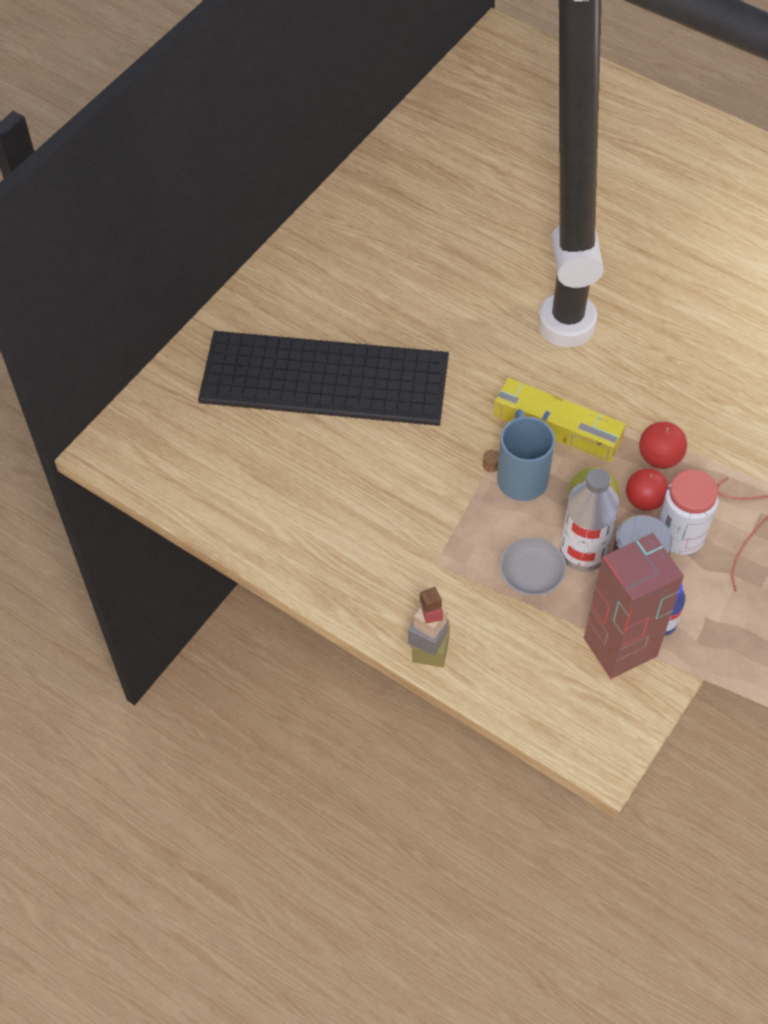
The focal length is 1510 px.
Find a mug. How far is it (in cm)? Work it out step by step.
Pixel: (529, 446)
Edges: (518, 500), (531, 417)
Size in the image = sqrt((531 - 518)**2 + (500 - 417)**2) = 84 px
Real size ~ 12.0 cm
Depth = focal length * real size / size in the image = 1510 * 12.0 / 84 = 215.7 cm
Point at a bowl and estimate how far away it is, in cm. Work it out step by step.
Pixel: (533, 566)
Edges: (500, 567), (565, 567)
Size in the image = 565 - 500 = 65 px
Real size ~ 8.9 cm
Depth = focal length * real size / size in the image = 1510 * 8.9 / 65 = 206.8 cm
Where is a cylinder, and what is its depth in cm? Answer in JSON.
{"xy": [490, 461], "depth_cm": 214.2}
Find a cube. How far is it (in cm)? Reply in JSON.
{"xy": [430, 599], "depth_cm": 187.5}
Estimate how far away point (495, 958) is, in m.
2.618
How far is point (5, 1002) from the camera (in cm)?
258.4
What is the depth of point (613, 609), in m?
1.871
